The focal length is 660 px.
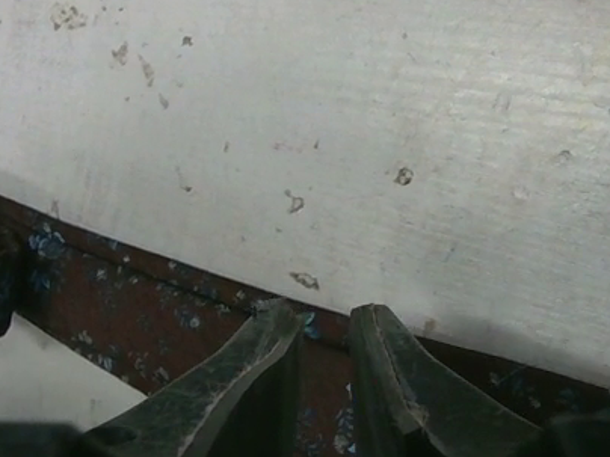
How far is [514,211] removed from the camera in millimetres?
165

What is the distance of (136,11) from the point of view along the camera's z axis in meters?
0.239

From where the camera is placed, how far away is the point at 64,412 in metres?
0.266

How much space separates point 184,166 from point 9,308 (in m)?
0.091

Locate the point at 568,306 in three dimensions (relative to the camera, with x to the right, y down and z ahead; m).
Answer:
(0.065, 0.019, 0.158)

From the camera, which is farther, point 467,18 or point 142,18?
point 142,18

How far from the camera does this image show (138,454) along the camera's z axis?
6.7cm

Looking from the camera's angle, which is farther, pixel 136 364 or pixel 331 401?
pixel 136 364

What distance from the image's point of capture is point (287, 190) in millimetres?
204

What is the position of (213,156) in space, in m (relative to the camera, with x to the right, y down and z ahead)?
(-0.030, -0.024, 0.220)

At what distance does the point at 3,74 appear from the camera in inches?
11.17

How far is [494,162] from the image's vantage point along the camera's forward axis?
0.168 m

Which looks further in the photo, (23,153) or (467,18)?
(23,153)

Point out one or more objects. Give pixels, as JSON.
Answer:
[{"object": "tie", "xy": [126, 300]}]

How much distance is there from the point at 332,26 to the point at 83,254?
12.3 centimetres

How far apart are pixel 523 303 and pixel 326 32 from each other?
0.097 m

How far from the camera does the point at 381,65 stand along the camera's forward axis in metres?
0.185

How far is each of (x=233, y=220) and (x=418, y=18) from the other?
0.283ft
